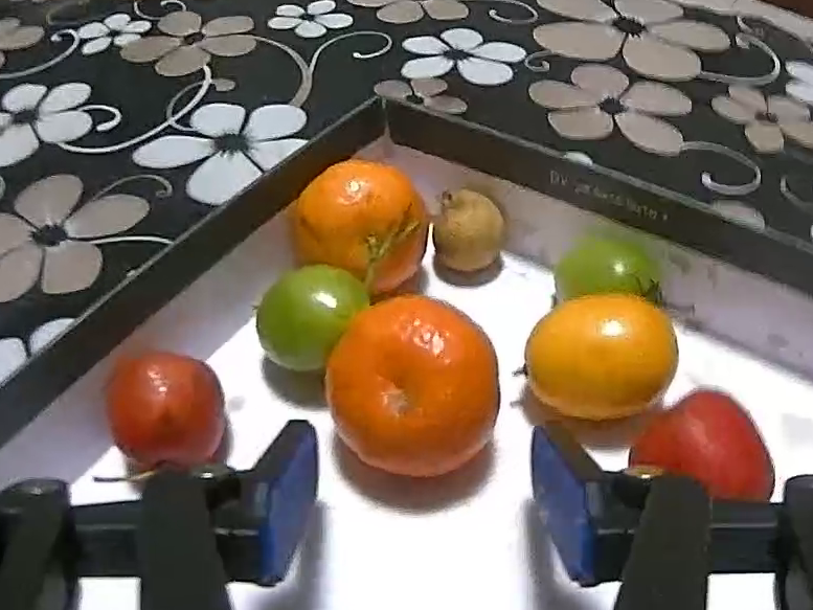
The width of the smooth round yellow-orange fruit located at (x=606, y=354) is 4 centimetres.
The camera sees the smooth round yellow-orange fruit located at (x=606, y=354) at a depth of 18 centimetres.
